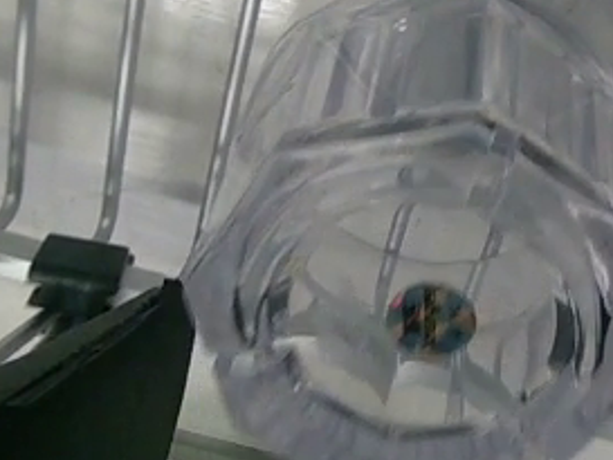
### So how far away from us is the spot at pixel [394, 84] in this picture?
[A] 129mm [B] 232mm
A

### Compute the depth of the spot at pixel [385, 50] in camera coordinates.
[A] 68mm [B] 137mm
B

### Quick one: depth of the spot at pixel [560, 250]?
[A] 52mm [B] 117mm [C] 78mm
B

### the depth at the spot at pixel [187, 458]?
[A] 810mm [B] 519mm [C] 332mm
C

